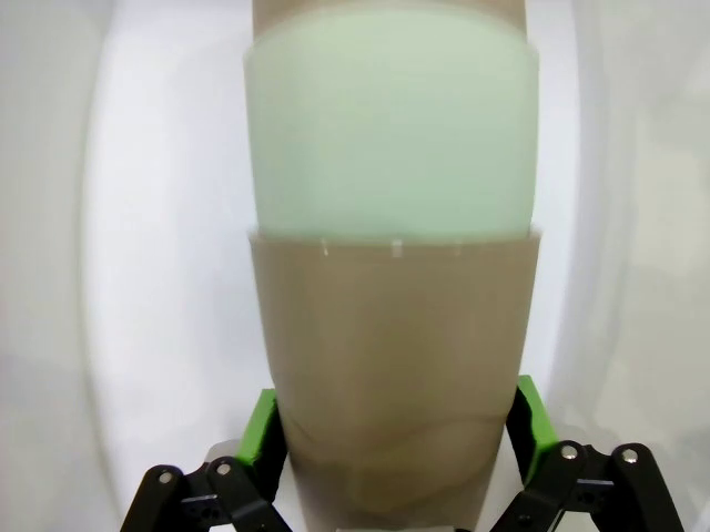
How far is the spot at <195, 502> from the spot at <536, 457>, in centimeters? Just the number.
Answer:
8.9
i need the depth for the spot at <536, 457>
Use centimeters. Just the number.
Answer:
9.2
The spot at <550, 482> is how far from the camera, in centimeters? Just the number.
Answer:
7.7
Distance from the spot at <540, 512> to the spot at <526, 394>, in centimeters? Just the number.
Answer:
4.9
Tell me the distance between the camera and the spot at <526, 394>. Use centimeters. Just the number.
Answer:
11.4
Give me the range from the camera to the spot at <195, 502>. Use centimeters. Just the number.
Answer:
8.5
Estimate how far from the lens the spot at <642, 500> is. Use centimeters. Just the number.
Answer:
6.4
